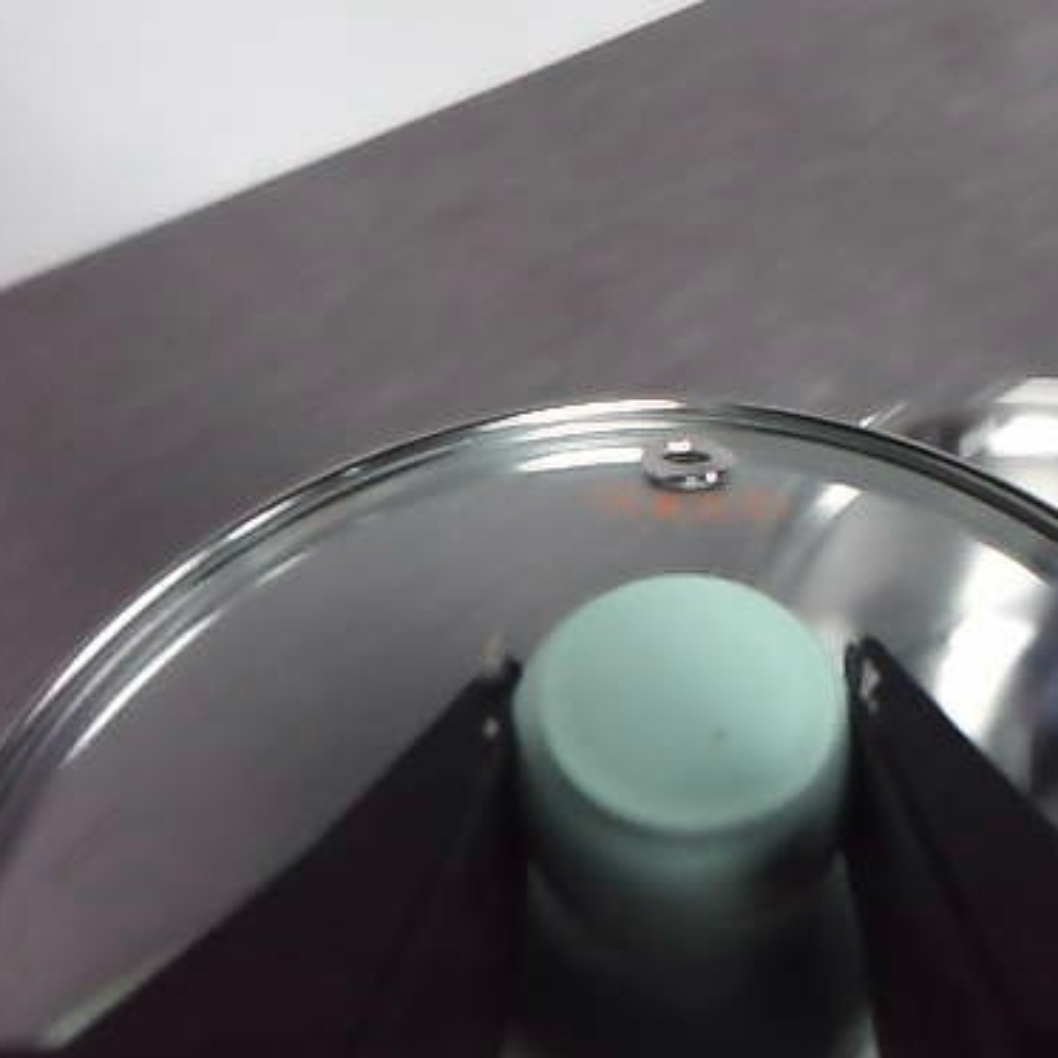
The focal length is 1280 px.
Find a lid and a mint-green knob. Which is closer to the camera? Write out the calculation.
Lid: at (231, 710), depth ≈ 15.9 cm
Mint-green knob: at (679, 710), depth ≈ 10.7 cm
Comparison: 10.7 < 15.9
Closer to the camera: mint-green knob
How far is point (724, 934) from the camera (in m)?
0.105
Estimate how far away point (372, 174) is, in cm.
65.1
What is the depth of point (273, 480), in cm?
50.7
